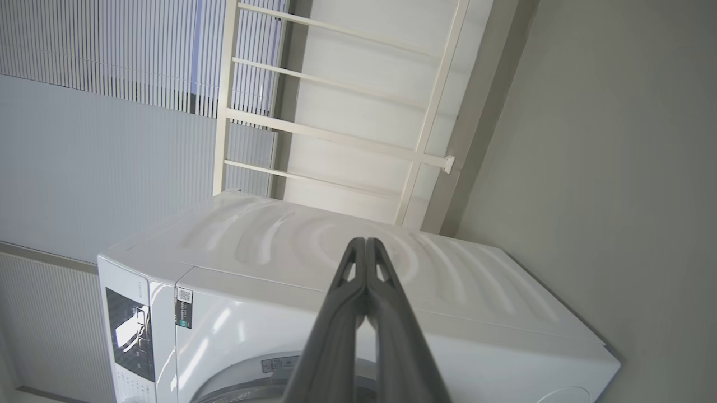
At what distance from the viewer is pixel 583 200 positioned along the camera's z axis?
56.8 cm

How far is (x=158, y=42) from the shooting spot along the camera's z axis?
0.94 meters

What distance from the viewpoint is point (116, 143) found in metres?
1.04

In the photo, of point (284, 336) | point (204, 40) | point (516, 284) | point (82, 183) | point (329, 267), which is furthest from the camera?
point (82, 183)

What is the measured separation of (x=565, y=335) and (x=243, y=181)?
1.09 metres

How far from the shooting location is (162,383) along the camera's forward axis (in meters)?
0.40

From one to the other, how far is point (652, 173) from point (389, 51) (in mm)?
870

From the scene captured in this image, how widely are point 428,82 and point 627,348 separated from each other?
961 mm

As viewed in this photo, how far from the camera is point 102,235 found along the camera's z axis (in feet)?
3.79

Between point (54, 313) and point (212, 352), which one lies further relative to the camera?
point (54, 313)

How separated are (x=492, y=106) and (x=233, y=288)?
971 mm

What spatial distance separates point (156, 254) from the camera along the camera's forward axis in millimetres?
393

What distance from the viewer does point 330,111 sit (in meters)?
1.10

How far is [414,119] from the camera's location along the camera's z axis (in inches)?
43.60

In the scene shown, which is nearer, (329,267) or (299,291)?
(299,291)

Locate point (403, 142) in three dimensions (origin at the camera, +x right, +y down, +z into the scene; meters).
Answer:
(0.187, -0.237, 1.132)

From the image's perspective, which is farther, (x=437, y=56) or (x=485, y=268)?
(x=437, y=56)

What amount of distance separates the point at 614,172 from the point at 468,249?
0.32 m

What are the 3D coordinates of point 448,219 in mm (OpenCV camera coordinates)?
(356, 72, 1085)

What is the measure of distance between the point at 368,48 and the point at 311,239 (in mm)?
824

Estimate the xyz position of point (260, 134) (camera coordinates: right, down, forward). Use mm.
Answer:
(-372, -255, 1069)

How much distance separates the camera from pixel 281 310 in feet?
1.17

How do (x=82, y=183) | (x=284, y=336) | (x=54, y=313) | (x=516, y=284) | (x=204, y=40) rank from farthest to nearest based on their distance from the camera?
(x=54, y=313)
(x=82, y=183)
(x=204, y=40)
(x=516, y=284)
(x=284, y=336)
